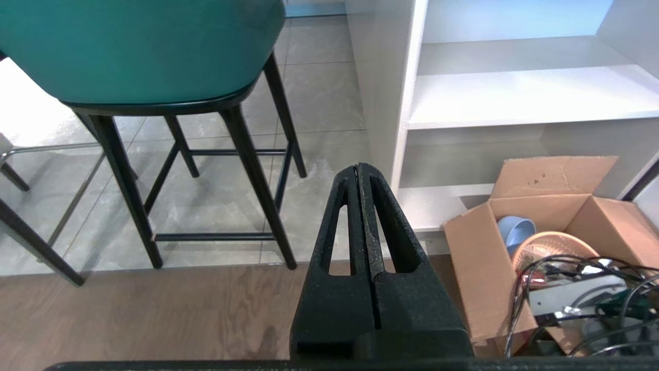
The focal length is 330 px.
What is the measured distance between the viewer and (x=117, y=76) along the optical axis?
50.5cm

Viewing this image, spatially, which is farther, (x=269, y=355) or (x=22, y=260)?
(x=22, y=260)

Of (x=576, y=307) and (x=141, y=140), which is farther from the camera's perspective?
(x=141, y=140)

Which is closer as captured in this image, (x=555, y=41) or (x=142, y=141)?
(x=555, y=41)

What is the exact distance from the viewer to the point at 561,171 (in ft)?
2.411

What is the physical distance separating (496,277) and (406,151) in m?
0.530

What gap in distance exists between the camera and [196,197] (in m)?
1.163

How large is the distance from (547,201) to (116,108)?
94.8 centimetres

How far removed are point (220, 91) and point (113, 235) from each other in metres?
0.790

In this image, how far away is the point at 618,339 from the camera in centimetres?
49.2

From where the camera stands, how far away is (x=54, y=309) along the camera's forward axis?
0.898 meters

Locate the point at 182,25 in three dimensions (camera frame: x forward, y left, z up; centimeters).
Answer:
(44.9, 20.2, 22.0)

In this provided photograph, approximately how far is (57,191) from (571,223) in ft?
5.508

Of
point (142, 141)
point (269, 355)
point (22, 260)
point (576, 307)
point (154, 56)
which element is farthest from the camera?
point (142, 141)

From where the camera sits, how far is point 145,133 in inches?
56.51

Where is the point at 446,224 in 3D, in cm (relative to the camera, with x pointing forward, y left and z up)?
(85.5, -30.1, -9.9)

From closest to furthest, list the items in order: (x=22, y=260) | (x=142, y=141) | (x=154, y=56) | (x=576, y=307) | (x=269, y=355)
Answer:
(x=154, y=56) < (x=576, y=307) < (x=269, y=355) < (x=22, y=260) < (x=142, y=141)

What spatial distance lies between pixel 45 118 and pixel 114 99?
141.4 cm

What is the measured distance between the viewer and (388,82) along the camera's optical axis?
0.706 meters

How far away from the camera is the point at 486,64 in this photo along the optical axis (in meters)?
0.768

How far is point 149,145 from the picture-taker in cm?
137.8

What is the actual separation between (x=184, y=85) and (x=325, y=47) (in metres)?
1.534

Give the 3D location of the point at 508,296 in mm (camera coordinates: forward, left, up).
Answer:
(646, -354, -217)
